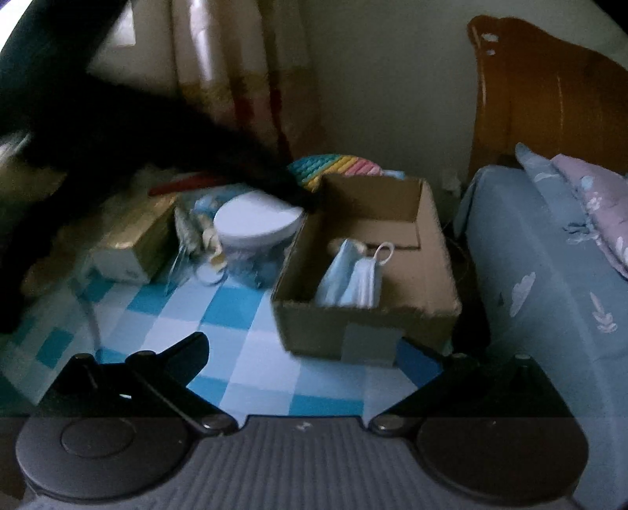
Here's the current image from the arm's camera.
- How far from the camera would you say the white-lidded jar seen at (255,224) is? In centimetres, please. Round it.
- 28 cm.
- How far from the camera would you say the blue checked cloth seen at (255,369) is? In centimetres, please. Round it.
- 23 cm.
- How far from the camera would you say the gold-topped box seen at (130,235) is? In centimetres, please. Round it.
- 31 cm.
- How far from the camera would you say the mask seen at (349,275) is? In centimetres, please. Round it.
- 26 cm.
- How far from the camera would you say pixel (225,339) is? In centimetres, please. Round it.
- 26 cm.
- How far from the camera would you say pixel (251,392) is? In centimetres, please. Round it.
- 21 cm.
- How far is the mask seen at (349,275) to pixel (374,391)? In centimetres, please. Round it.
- 10 cm.
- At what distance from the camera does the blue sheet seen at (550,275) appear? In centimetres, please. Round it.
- 45 cm.
